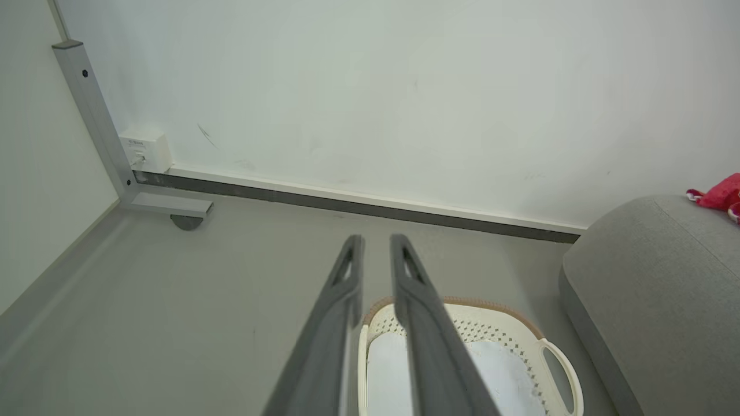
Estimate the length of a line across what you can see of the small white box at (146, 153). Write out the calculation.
True span ~ 10.1 cm
Endpoints: (140, 130), (152, 172)
Span in pixels = sqrt((152 - 140)**2 + (172 - 130)**2) = 44 px
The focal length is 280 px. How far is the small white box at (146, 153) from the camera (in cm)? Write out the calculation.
Depth = focal length * true span / span in pixels = 280 * 10.1 / 44 = 64.3 cm
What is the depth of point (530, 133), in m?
0.670
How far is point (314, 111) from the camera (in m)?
0.647
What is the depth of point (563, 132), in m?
0.667
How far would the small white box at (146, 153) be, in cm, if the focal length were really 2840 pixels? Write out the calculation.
Depth = focal length * true span / span in pixels = 2840 * 10.1 / 44 = 651.9 cm
